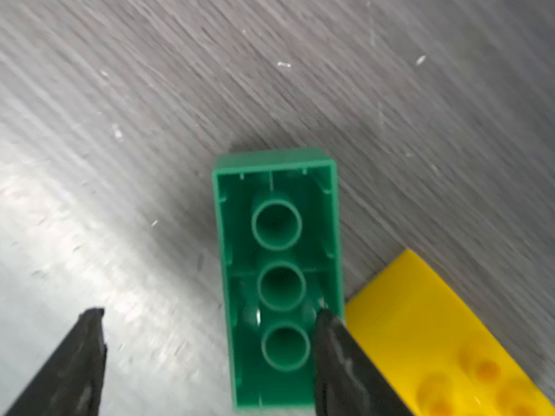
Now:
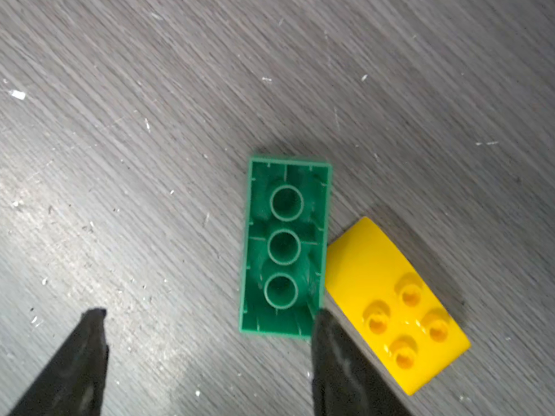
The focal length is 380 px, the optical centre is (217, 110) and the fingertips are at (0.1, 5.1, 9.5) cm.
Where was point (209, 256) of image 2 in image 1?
[208, 306]
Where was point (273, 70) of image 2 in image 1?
[293, 51]
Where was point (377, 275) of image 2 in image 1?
[435, 336]
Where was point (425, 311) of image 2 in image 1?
[503, 384]
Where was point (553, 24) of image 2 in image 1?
out of view
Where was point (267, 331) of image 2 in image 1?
[272, 404]
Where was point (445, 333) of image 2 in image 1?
[532, 414]
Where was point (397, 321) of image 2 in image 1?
[465, 400]
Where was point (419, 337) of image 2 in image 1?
out of view
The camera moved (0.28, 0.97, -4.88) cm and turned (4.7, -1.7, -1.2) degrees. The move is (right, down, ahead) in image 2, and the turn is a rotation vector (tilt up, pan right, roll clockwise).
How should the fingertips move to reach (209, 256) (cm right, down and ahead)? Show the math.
Match in image 1: (208, 306)
Lens distortion: small
With the camera's turn undone = (208, 306) rotated by (-4.7, 1.7, 1.2) degrees = (214, 347)
Shift in y = 347 - 256 = 91 px
Pixels from centre = 347 - 110 = 237 px
Depth = (focal length × move down - pixels from centre × move ahead) / shift = (380 × 0.97 - 237 × (-4.88)) / 91 = (368.6 - (-1156.56)) / 91 = 1525.16 / 91 = 16.8 cm
Right of the camera ≈ -0.3 cm
Down from the camera ≈ 6.0 cm
From the fingertips = (right, down, depth) - fingertips = (-0.3, 6.0, 16.8) - (0.1, 5.1, 9.5) = (-0.4, 0.9, 7.3) cm
Would the fingertips close on that exact spot? no
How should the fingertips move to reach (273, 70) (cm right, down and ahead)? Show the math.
Match in image 1: (293, 51)
Lens distortion: small
With the camera's turn undone = (293, 51) rotated by (-4.7, 1.7, 1.2) degrees = (305, 84)
Shift in x = 305 - 273 = 32 px
Pixels from centre = 305 - 217 = 88 px
Depth = (focal length × move right - pixels from centre × move ahead) / shift = (380 × 0.28 - 88 × (-4.88)) / 32 = (106.4 - (-429.44)) / 32 = 535.84 / 32 = 16.7 cm
Right of the camera ≈ 2.5 cm
Down from the camera ≈ -1.6 cm
From the fingertips = (right, down, depth) - fingertips = (2.5, -1.6, 16.7) - (0.1, 5.1, 9.5) = (2.4, -6.7, 7.2) cm
Would the fingertips close on that exact spot? no
